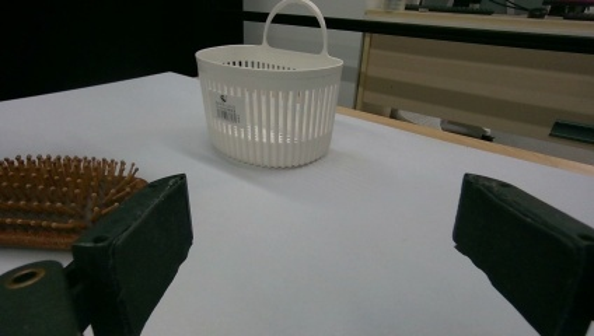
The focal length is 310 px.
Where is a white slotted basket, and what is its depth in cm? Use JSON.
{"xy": [271, 105], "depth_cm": 27.7}
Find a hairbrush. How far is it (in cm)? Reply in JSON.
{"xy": [60, 200], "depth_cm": 21.0}
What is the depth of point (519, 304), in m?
0.07
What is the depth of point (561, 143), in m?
1.15
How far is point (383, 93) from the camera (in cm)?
146.3
